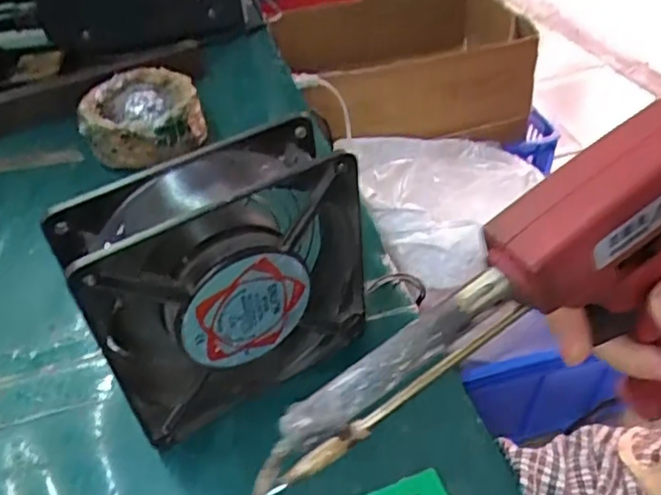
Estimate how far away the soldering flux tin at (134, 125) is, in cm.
45.7
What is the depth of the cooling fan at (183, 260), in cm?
27.5
